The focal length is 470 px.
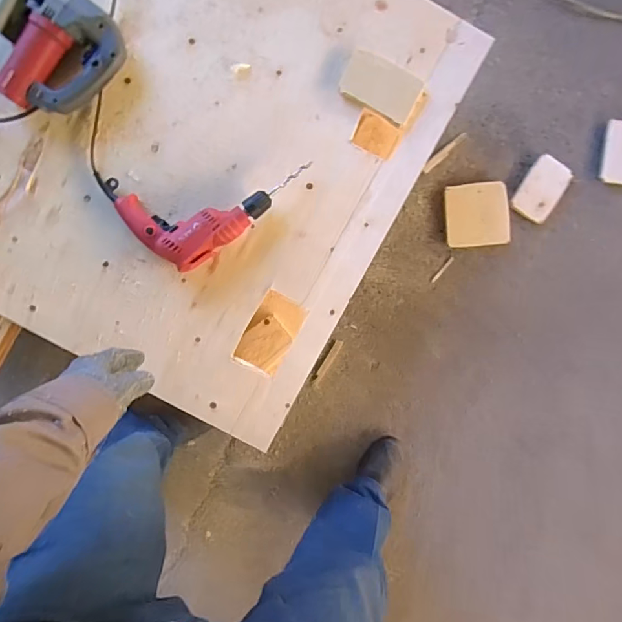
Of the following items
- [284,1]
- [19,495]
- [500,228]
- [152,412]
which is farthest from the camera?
[500,228]

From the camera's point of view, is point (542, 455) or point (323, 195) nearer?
point (323, 195)

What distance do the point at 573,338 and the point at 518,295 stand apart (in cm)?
18.5

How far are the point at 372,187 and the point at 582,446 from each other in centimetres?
91.5

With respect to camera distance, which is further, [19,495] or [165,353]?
[165,353]

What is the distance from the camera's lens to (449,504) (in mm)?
1235

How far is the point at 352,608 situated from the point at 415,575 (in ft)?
2.14

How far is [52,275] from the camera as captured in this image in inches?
36.79

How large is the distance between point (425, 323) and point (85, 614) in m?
0.91

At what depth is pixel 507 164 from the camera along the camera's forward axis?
1161mm

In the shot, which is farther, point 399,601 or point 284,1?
point 399,601

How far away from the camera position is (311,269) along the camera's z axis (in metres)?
0.94

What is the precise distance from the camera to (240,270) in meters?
0.93

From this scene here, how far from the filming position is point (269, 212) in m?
0.93

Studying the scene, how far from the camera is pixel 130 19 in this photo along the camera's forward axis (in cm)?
91.0

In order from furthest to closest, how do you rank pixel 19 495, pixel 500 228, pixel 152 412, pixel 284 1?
pixel 500 228 > pixel 152 412 > pixel 284 1 > pixel 19 495

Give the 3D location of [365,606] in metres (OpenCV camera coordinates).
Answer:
(0.081, 0.436, 0.690)

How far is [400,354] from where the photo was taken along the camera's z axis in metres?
1.18

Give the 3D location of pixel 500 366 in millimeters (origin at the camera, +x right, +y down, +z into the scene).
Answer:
(490, 143, 1205)

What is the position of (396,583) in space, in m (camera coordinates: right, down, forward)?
(0.224, 0.714, 1.223)

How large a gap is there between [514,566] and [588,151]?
1.11 meters

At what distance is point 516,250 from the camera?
1.17m

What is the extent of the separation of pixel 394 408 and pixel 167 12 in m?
1.01
